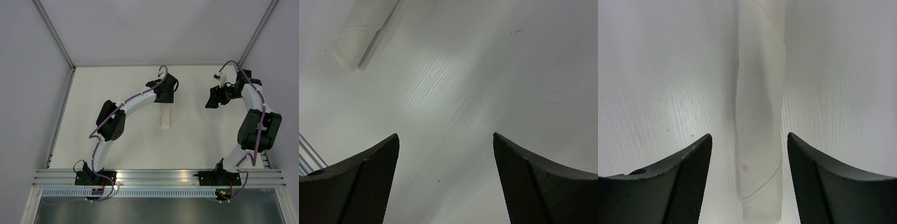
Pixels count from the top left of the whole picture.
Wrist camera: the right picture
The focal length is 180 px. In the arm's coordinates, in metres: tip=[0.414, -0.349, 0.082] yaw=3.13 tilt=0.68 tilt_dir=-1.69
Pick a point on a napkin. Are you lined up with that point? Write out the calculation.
Napkin: pixel (758, 107)
Where the gripper would land if lowered straight down: (743, 118)
Gap right in the picture: about 0.018 m
Gap up in the picture: about 0.012 m
Picture right, in the arm's axes = (cos(yaw), sin(yaw)) = (cos(3.13), sin(3.13)) = (-1.000, 0.012)
Picture up, in the arm's axes = (-sin(yaw), cos(yaw)) = (-0.012, -1.000)
Move = gap right * picture right + gap up * picture up = 0.018 * (-1.000, 0.012) + 0.012 * (-0.012, -1.000) = (-0.018, -0.012) m
New position = tip + move = (0.414, -0.349) + (-0.018, -0.012) = (0.396, -0.361) m
Distance to move = sqrt((-0.018)^2 + (-0.012)^2) = 0.022 m
Lined up (within 0.02 m)? 0.022 >= 0.02, so no
